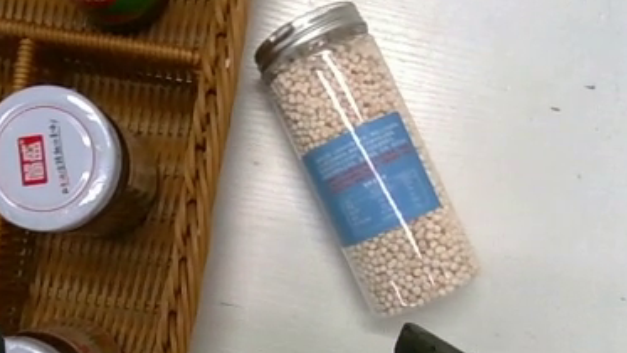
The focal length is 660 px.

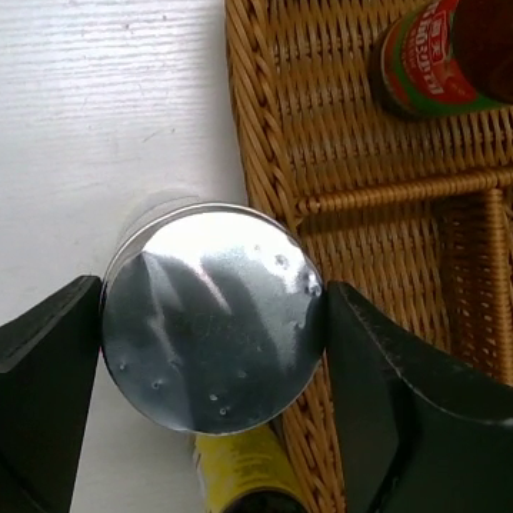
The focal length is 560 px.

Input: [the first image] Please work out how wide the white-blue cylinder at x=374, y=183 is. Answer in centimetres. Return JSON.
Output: {"estimate_cm": 5.6}
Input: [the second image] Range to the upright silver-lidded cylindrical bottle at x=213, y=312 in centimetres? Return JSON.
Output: {"estimate_cm": 13.6}
